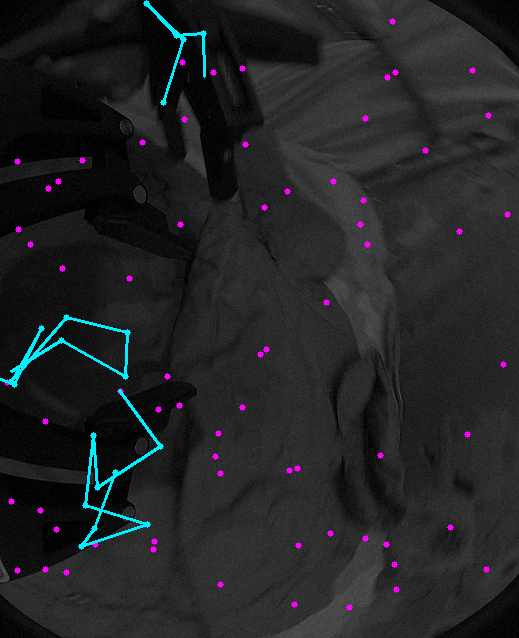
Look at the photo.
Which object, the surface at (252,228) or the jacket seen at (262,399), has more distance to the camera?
the surface at (252,228)

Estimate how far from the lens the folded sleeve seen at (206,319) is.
Around 180 mm.

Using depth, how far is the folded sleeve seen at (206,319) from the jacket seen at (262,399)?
Around 80 mm.

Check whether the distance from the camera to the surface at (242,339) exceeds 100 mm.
yes

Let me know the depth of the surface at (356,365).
The depth is 304 mm.

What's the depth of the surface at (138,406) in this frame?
78 mm from the camera.

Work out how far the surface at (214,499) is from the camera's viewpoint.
140 mm or so.

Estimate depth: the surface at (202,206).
About 227 mm from the camera.

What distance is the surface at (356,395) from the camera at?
Estimated at 283 mm.

